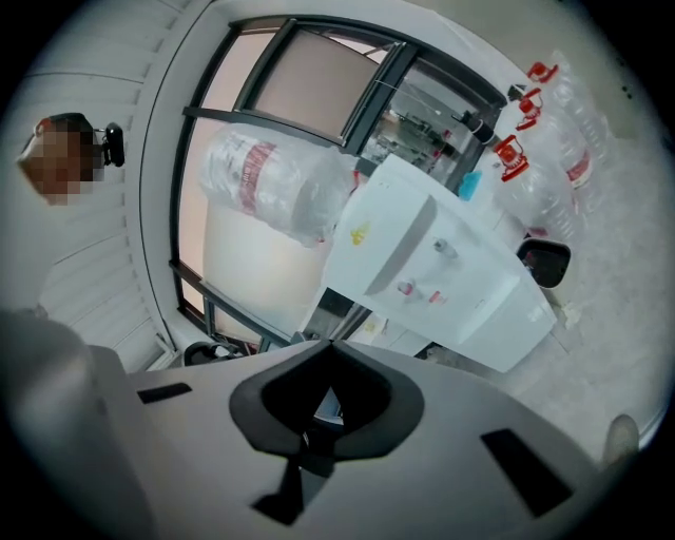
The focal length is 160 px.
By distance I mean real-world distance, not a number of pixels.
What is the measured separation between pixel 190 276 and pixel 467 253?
7.721 feet

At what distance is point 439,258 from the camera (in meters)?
0.321

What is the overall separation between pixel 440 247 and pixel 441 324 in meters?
0.239

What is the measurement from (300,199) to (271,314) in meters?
1.468

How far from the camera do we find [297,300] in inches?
53.98

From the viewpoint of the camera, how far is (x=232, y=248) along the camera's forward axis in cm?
127.6

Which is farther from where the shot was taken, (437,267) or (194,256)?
(194,256)

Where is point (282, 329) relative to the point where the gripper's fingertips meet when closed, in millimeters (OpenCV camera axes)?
(-562, 629, 1484)

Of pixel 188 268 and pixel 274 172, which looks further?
pixel 188 268

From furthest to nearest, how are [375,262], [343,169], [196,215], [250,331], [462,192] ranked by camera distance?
1. [250,331]
2. [196,215]
3. [462,192]
4. [343,169]
5. [375,262]

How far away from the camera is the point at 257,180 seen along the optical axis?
0.328 m

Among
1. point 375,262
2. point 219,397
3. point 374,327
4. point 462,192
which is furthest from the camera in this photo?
point 374,327

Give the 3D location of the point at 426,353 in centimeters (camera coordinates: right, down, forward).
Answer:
(57.2, 55.2, 84.4)

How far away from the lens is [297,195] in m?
0.338

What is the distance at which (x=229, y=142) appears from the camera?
1.003 ft

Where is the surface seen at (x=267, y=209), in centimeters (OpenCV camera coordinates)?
(-16.9, -14.1, 36.7)

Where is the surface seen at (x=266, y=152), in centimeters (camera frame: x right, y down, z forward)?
(-16.2, -26.6, 31.0)

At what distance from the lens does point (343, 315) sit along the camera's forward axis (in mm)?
1724

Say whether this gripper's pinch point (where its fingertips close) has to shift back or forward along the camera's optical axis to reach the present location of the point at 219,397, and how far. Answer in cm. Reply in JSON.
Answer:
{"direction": "back", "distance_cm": 6.6}

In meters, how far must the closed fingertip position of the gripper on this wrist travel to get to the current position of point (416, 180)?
0.289

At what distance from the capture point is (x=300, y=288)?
4.313 ft

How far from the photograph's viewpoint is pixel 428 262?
1.078 feet

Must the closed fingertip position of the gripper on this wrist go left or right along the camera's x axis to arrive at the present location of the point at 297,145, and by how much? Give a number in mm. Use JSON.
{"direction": "left", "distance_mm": 83}

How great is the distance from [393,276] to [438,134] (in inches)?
47.82

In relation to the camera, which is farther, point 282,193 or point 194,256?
point 194,256

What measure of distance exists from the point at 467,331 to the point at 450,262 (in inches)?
8.85

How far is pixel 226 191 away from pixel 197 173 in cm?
13.5
